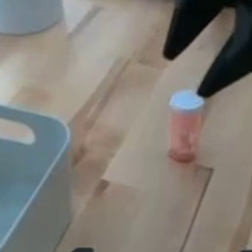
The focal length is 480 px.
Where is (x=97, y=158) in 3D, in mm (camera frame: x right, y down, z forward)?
(-26, 29, 429)

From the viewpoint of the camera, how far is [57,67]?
0.54 meters

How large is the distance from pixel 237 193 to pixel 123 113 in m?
0.14

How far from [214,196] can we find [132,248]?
83mm

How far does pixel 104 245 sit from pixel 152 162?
95 mm

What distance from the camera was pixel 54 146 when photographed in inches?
13.99

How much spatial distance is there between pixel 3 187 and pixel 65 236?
74 mm

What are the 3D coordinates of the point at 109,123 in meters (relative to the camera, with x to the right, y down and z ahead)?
(-0.016, -0.001, 0.463)

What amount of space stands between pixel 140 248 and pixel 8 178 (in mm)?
127

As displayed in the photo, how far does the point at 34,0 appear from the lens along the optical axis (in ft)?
1.87

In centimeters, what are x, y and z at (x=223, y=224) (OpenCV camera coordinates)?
(7.6, 7.7, 36.9)

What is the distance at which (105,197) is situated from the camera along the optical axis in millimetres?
394

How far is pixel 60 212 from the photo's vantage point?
0.34m

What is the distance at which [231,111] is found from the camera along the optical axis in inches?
18.45

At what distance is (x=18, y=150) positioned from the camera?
37.5 cm

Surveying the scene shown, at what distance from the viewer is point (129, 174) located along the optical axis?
41.3 centimetres

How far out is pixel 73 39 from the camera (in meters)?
0.58
